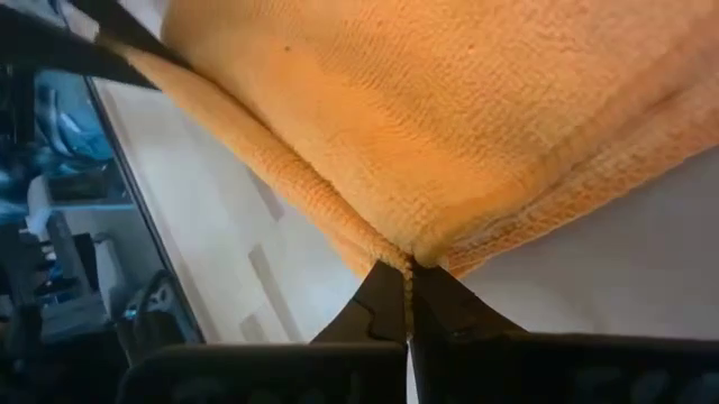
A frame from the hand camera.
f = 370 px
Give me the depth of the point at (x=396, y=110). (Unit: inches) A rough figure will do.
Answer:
I'd say 4 inches.
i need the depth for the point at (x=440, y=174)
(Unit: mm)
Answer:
I'd say 104 millimeters.
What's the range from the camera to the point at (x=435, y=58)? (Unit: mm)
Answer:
About 106 millimeters.
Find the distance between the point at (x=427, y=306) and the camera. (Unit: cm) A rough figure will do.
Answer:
The point at (x=427, y=306) sits about 7 centimeters away.
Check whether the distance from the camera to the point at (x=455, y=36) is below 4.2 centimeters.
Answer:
No.
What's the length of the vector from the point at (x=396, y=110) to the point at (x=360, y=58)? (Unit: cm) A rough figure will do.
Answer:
The distance is about 2 centimeters.
